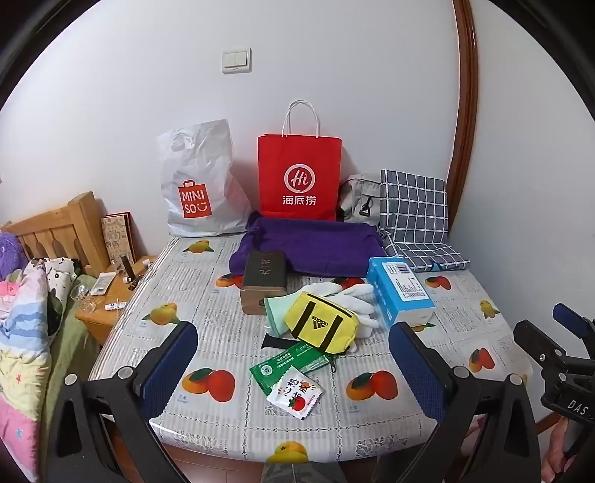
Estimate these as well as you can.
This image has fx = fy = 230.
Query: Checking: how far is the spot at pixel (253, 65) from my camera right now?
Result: Roughly 498 millimetres.
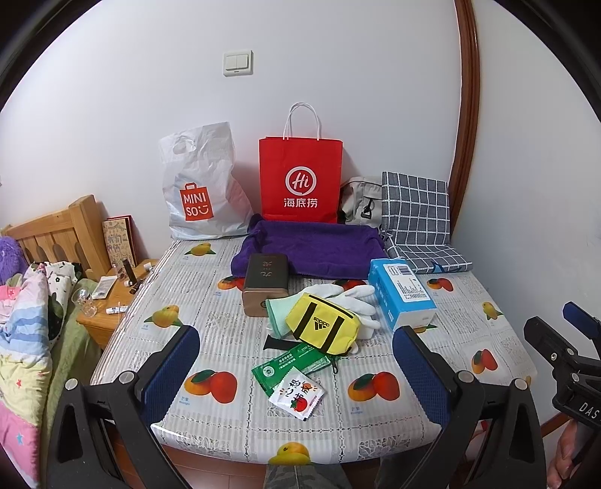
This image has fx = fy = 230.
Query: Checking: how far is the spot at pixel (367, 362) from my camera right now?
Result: Roughly 339 millimetres.
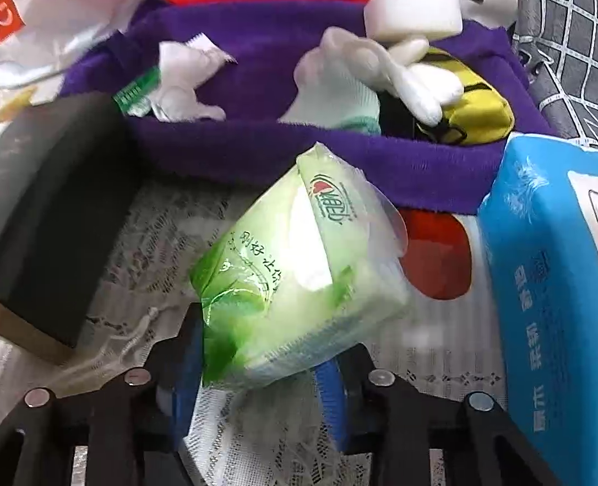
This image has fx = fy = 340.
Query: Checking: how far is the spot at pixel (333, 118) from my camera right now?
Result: Roughly 163 millimetres.
